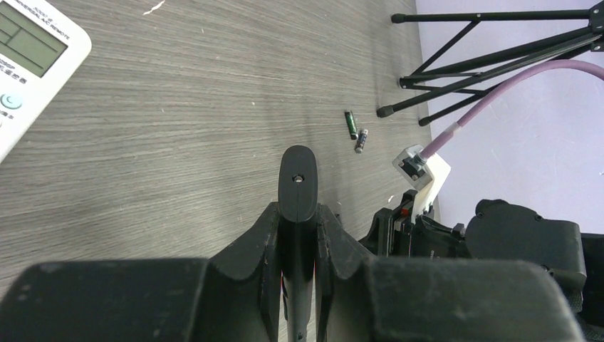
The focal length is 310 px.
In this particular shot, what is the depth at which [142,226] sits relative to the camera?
218mm

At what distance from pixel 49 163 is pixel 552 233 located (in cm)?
32.2

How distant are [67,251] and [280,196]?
0.512ft

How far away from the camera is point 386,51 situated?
22.80 inches

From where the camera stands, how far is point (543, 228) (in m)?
0.209

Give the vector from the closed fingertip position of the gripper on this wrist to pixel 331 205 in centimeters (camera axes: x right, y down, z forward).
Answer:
(4.2, 2.6, 25.4)

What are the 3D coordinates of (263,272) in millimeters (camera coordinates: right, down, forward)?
(-9, 23, 70)

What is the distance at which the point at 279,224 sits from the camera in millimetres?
111

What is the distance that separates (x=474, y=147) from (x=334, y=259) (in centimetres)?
77.1

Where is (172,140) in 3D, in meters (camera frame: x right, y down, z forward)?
(-0.102, -0.025, 0.240)

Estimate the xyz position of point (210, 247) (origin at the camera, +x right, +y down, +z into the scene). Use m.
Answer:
(-0.077, 0.064, 0.259)

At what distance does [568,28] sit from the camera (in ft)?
1.994

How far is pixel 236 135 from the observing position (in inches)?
11.40

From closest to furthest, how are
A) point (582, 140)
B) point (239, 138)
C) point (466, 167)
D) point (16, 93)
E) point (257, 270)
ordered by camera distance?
1. point (257, 270)
2. point (16, 93)
3. point (239, 138)
4. point (582, 140)
5. point (466, 167)

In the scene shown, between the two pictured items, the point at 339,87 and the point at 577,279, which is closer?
the point at 577,279

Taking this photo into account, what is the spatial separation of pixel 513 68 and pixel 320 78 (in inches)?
11.53

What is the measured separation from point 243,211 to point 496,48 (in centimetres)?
70.0

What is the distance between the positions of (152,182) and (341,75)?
0.314 metres

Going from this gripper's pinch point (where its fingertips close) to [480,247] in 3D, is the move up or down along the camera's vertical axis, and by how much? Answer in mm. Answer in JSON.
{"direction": "down", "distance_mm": 36}

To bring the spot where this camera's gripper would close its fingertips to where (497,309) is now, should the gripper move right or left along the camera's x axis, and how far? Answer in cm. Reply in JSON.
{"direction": "right", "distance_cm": 2.3}

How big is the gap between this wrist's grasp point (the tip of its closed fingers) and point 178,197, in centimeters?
13.1

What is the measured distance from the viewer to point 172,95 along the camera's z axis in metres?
0.243

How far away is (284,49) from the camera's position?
1.155ft

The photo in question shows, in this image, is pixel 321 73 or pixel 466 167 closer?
pixel 321 73

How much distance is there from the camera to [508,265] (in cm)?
3.4

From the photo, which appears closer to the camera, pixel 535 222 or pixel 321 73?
pixel 535 222

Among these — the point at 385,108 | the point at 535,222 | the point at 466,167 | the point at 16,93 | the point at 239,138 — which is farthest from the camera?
the point at 466,167
